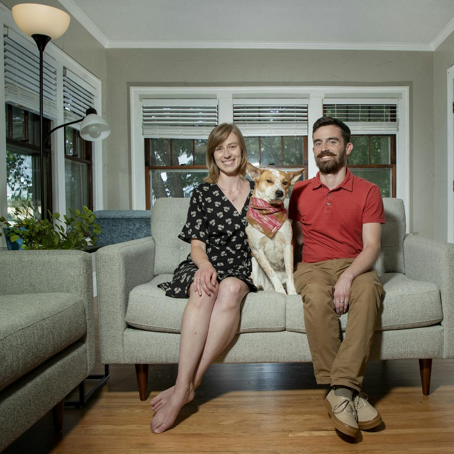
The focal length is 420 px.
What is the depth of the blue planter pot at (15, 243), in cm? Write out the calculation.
Edges: (7, 228), (8, 249)
Physical size ≈ 10.3 cm
Apparent size = √((8 - 7)² + (249 - 228)²) = 21 px
Depth = focal length · physical size / apparent size = 420 · 10.3 / 21 = 206.0 cm
